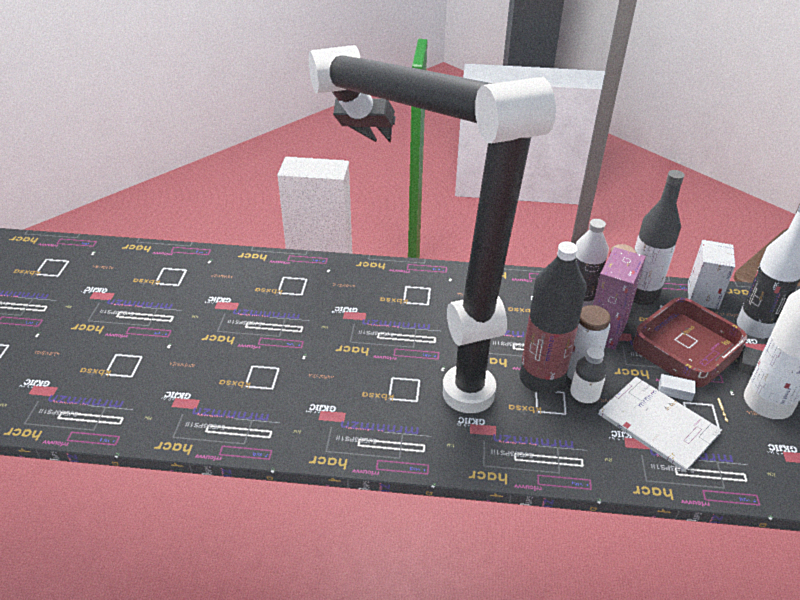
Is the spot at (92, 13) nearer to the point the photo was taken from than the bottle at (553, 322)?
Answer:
Nope.
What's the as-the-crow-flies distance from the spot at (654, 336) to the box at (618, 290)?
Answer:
Approx. 0.18 metres.
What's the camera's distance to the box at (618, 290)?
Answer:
Approx. 1.41 metres.
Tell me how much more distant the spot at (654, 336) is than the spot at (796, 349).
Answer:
Approx. 0.26 metres.
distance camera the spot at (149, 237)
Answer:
Approx. 3.35 metres.
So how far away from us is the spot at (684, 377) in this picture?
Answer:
Approx. 1.42 metres.
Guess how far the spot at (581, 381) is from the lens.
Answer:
Approx. 1.34 metres.
